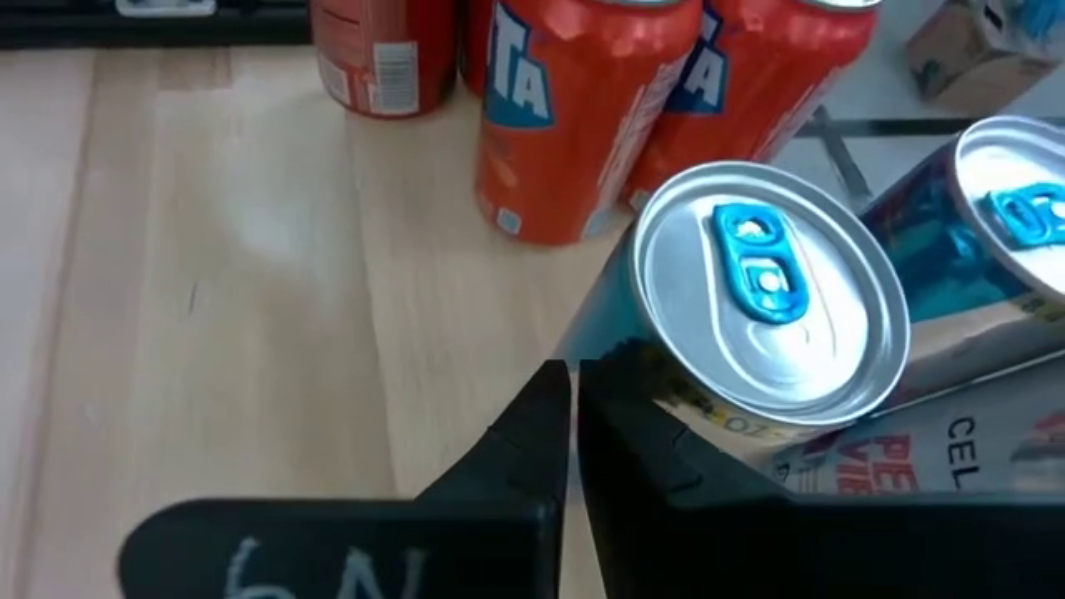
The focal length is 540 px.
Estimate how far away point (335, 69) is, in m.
0.234
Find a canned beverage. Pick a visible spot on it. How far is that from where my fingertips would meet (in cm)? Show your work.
Where the fingertips would meet: at (580, 387), depth ≈ 10.9 cm
Canned beverage: at (967, 222), depth ≈ 11.1 cm
Forward = object depth - fingertip depth = 11.1 - 10.9 = 0.2 cm
Right of the fingertips ≈ 8.1 cm
Down from the fingertips ≈ -3.4 cm
Distance = √(forward² + right² + down²) = √(0.2² + 8.1² + (-3.4)²) = 8.8 cm
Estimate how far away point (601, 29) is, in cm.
14.7
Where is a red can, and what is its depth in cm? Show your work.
Position in the image: (386, 42)
Edges: (318, 59), (455, 59)
Span in the image = 455 - 318 = 137 px
Actual span ≈ 5.9 cm
Distance from the camera = focal length × actual span / span in the image = 540 × 5.9 / 137 = 23.3 cm
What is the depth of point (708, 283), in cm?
10.3
